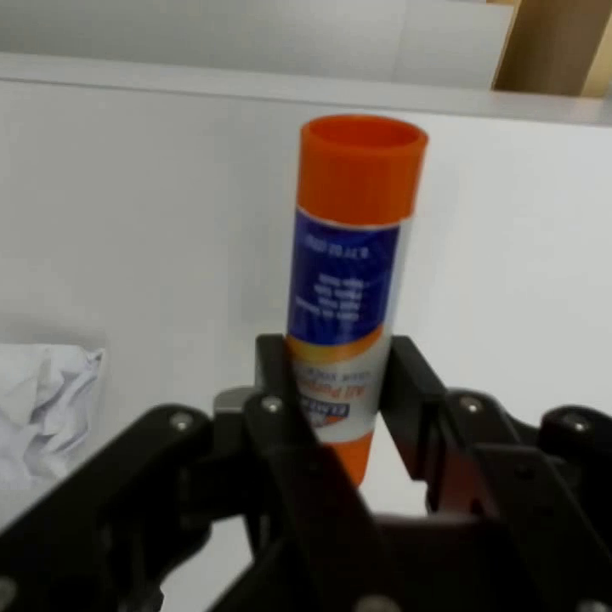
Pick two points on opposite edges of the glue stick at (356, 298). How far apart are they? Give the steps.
Real span ≈ 2.5 cm
Endpoints: (289, 286), (395, 306)
Span in pixels = sqrt((395 - 289)^2 + (306 - 286)^2) = 108 px
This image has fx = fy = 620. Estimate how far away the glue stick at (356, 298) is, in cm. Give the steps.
Distance = focal length * real span / span in pixels = 620 * 2.5 / 108 = 14.4 cm
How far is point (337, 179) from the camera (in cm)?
12.8
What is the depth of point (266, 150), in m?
0.216
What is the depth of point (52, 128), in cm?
20.8
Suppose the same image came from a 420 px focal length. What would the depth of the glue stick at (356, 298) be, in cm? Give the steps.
Distance = focal length * real span / span in pixels = 420 * 2.5 / 108 = 9.7 cm
